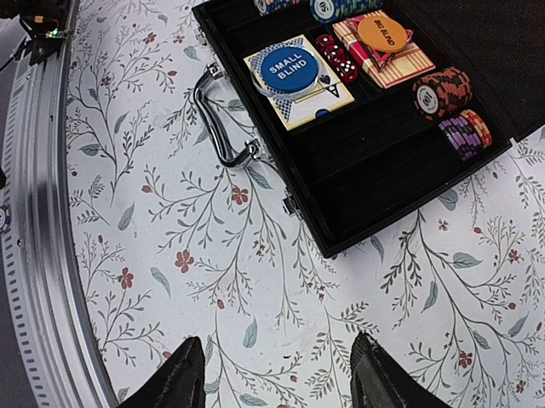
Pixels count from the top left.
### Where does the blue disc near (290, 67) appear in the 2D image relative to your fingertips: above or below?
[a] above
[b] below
a

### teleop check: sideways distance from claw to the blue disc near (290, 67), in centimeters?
Right by 1.4 centimeters

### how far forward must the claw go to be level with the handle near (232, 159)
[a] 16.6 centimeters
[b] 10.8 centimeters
a

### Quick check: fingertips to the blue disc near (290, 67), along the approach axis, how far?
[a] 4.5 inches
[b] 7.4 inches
b

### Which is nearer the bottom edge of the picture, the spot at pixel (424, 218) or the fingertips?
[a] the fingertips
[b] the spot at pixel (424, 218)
a

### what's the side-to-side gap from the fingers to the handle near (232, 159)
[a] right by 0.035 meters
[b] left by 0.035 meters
b

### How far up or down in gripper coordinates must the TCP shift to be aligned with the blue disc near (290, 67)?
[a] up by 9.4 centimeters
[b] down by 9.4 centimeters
a

